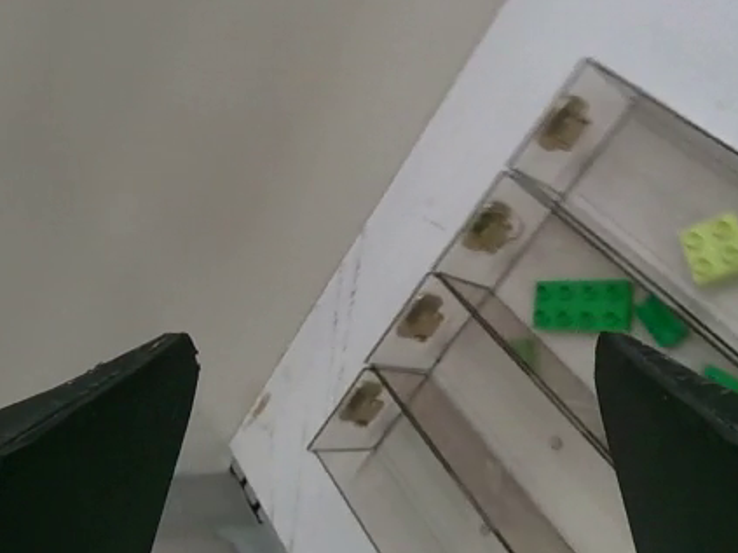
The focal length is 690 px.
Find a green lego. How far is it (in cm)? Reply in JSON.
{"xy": [569, 306], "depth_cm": 42.8}
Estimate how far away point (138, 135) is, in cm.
41.0
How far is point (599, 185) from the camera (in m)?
0.444
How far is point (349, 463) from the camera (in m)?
0.493
